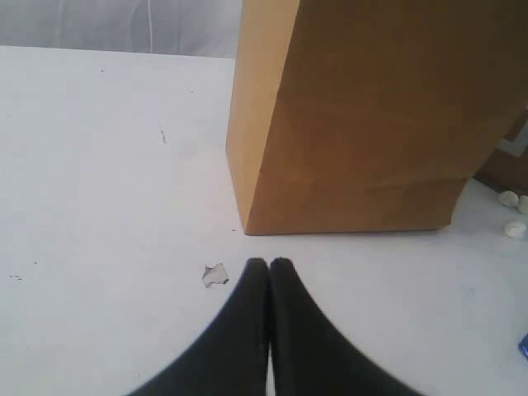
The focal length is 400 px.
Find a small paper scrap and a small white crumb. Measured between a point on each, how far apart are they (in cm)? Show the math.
Small paper scrap: at (213, 275), depth ~ 32.4 cm
Small white crumb: at (516, 228), depth ~ 44.0 cm
Offset in the image plane ~ 31.2 cm
Depth offset = 44.0 - 32.4 = 11.6 cm
Total distance = sqrt(offset in the image plane**2 + depth offset**2) = sqrt(31.2**2 + 11.6**2) = 33.3 cm
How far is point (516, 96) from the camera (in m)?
0.306
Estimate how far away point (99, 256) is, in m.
0.320
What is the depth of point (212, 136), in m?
0.500
